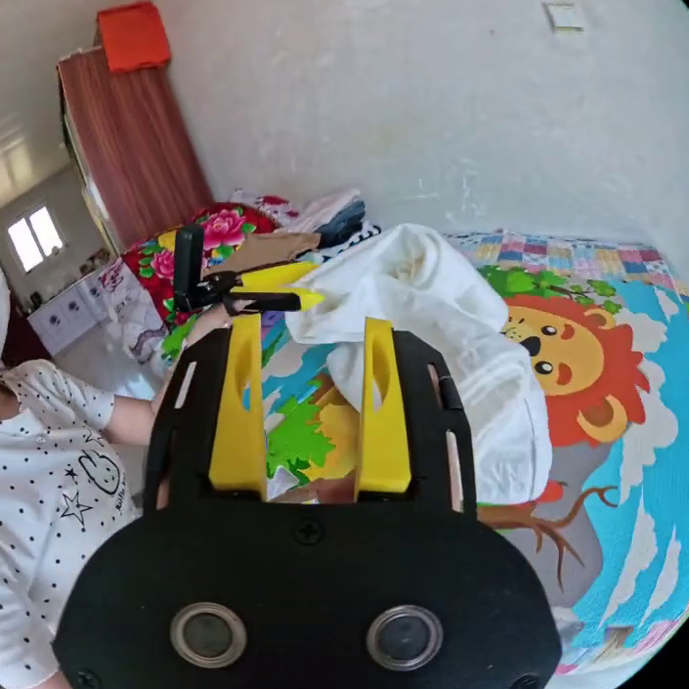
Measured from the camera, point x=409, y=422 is 7.8 centimetres away.
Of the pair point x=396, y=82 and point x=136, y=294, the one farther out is point x=136, y=294.
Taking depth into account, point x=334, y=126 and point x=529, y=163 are 90.6 centimetres apart.
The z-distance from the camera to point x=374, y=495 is 6.5 centimetres.
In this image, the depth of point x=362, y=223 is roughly 125.9 centimetres.
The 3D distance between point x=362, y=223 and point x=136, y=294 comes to 118.7 centimetres.
